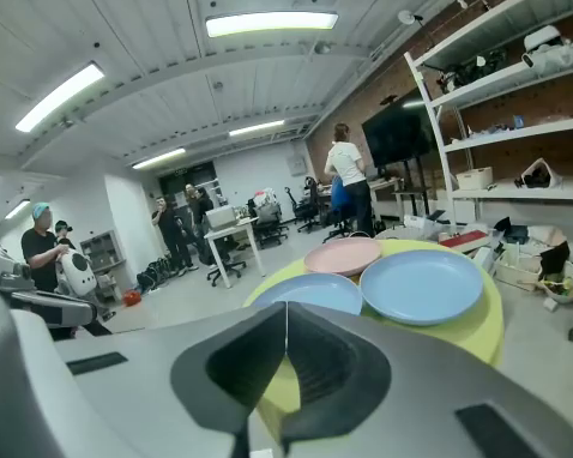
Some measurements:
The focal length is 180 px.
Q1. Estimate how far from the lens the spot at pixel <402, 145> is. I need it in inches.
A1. Looks like 73 inches.

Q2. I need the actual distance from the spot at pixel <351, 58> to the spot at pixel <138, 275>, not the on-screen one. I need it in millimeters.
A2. Best guess: 5110 millimeters.

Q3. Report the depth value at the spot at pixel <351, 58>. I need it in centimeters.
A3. 192 centimeters or so.

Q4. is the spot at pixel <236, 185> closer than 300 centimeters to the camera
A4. no

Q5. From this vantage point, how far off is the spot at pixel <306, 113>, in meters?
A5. 3.82 meters or so.

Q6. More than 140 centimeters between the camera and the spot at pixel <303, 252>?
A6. yes

